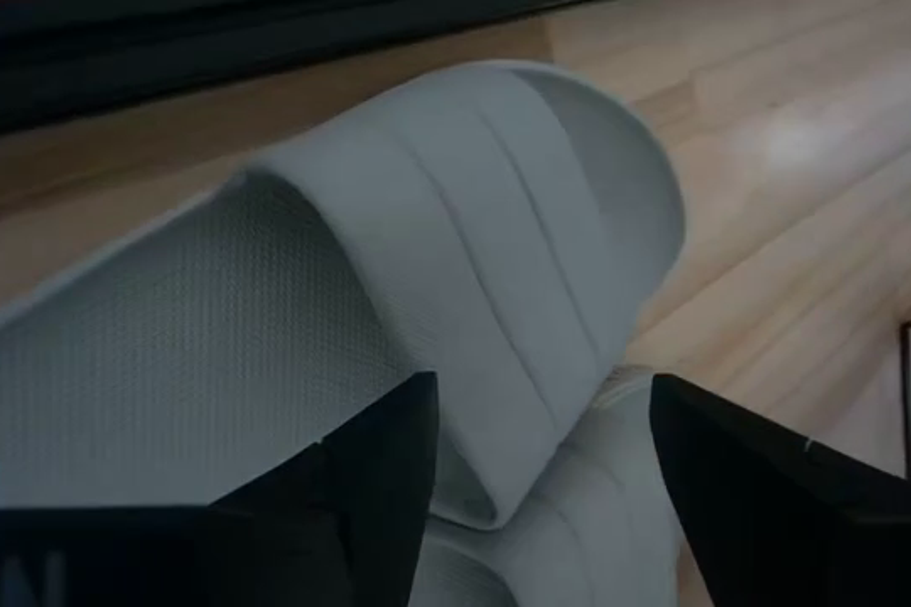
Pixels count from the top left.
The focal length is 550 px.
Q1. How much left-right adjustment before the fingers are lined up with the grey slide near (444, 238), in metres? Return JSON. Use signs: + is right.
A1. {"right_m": -0.020}

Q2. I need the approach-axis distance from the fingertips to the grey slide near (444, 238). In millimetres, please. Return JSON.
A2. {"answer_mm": 11}

